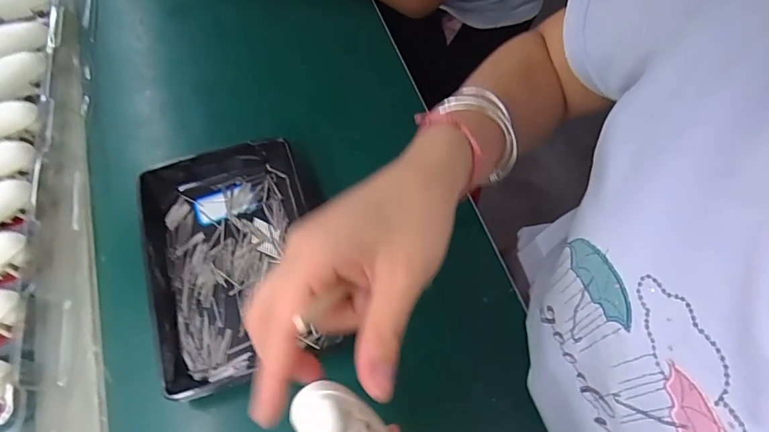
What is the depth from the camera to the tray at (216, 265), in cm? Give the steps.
Edges: (213, 150), (213, 393)
Physical size across the view: about 18.4 cm
Apparent size = 393 - 150 = 243 px
Focal length: about 460 px
Depth = focal length * physical size / apparent size = 460 * 18.4 / 243 = 34.8 cm
